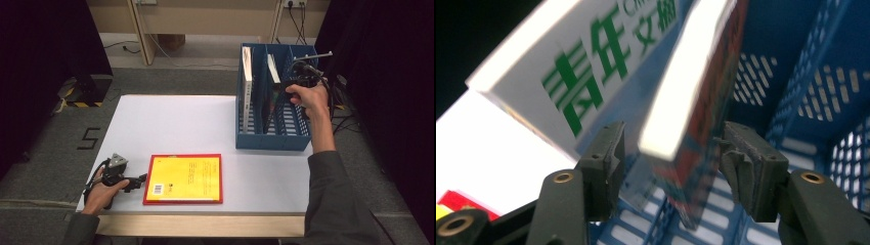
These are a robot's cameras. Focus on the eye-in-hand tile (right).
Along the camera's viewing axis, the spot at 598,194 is 73 mm out.
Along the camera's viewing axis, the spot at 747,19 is 219 mm out.
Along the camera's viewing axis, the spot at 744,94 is 306 mm out.
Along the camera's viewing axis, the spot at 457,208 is 370 mm out.
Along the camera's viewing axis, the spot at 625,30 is 175 mm out.
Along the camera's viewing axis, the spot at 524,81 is 121 mm out.
